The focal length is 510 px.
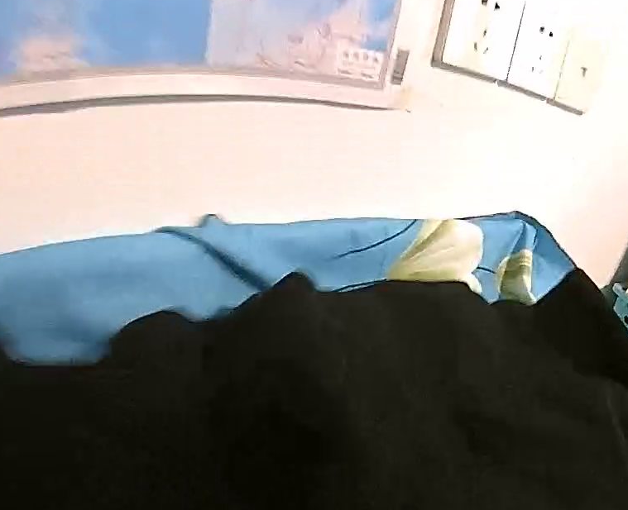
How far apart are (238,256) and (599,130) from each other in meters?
0.488

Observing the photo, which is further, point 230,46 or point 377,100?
point 377,100

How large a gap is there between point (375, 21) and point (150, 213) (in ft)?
0.686

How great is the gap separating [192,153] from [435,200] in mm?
241

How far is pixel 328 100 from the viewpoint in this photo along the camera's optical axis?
1.171 ft

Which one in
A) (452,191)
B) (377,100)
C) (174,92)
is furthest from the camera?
(452,191)

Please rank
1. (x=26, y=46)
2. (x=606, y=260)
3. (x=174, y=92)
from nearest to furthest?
(x=26, y=46), (x=174, y=92), (x=606, y=260)

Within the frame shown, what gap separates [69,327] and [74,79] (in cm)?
15.3

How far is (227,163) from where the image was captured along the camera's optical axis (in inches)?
13.47

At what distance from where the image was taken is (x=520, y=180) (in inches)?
20.64

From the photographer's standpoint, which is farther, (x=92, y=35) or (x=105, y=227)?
(x=105, y=227)

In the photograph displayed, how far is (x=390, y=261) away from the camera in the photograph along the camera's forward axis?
44.9cm

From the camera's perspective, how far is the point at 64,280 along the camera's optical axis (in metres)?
0.291

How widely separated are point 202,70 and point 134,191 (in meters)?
0.089

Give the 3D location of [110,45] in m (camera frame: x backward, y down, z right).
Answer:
(-0.257, -0.125, -0.106)

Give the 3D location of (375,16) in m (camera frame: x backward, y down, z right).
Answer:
(-0.338, -0.174, 0.049)

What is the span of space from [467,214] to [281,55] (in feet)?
0.885

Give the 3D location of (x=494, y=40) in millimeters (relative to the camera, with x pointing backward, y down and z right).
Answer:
(-401, -195, 160)

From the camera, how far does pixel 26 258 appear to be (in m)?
0.282

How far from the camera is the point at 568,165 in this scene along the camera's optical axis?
0.559m

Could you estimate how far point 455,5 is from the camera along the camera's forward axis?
36.3cm

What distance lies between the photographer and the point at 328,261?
1.348ft

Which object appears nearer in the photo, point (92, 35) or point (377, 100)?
point (92, 35)
